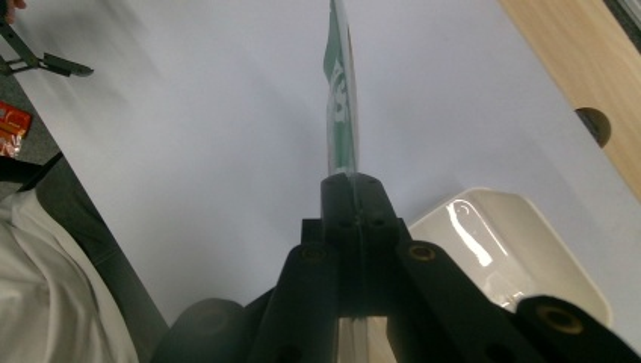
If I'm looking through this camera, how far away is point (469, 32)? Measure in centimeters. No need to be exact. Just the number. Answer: 34
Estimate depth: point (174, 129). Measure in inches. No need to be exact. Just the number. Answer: 15
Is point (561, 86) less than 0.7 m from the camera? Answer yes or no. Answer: Yes
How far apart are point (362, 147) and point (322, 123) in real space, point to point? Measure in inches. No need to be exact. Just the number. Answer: 2
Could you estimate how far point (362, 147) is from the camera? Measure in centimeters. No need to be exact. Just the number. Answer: 36
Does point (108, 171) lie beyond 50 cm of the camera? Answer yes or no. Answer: No
